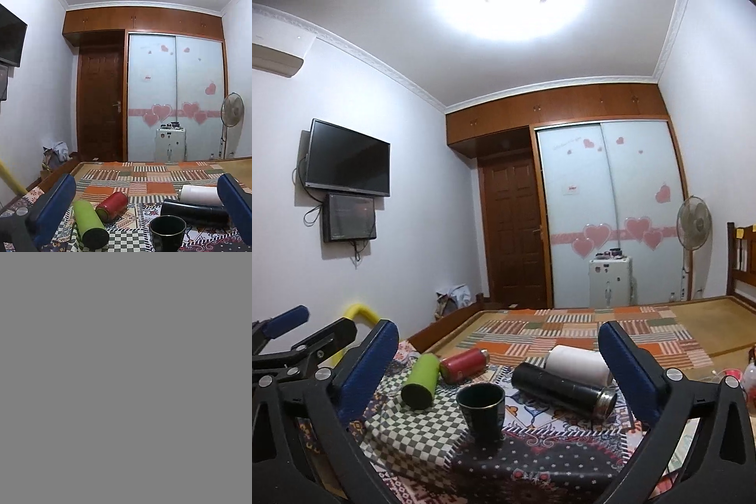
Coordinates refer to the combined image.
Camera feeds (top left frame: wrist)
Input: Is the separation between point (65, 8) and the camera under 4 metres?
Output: yep
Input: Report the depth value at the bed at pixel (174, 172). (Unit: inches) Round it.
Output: 52 inches
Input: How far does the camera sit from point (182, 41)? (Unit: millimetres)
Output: 2262 millimetres
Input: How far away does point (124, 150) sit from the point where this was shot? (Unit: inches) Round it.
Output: 97 inches
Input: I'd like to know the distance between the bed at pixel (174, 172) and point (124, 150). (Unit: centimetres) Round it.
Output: 120 centimetres
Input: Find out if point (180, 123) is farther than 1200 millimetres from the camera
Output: yep
